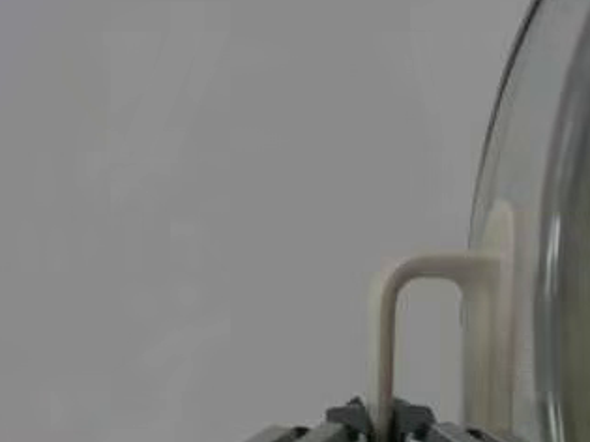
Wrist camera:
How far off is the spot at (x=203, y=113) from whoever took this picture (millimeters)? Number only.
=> 502
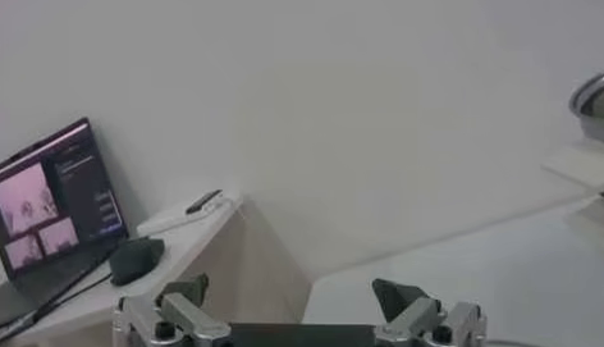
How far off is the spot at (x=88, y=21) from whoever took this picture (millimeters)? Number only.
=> 748
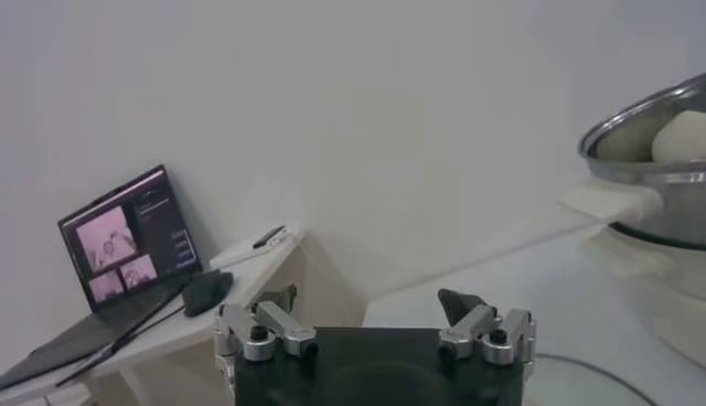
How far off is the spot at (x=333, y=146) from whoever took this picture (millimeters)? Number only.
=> 710
